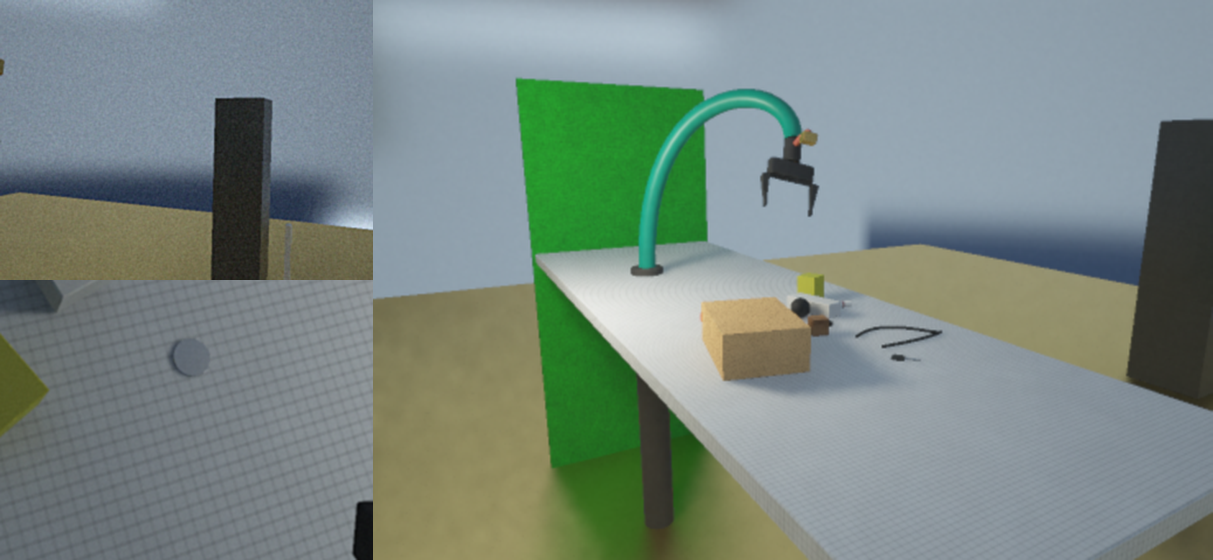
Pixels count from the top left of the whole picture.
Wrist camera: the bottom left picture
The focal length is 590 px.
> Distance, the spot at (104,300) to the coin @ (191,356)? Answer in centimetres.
6.7
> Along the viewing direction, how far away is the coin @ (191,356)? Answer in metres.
0.384
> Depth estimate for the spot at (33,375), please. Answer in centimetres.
29.3
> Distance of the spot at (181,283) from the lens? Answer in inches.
15.4
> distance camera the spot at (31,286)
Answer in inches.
14.0
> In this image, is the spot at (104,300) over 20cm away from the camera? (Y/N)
Y
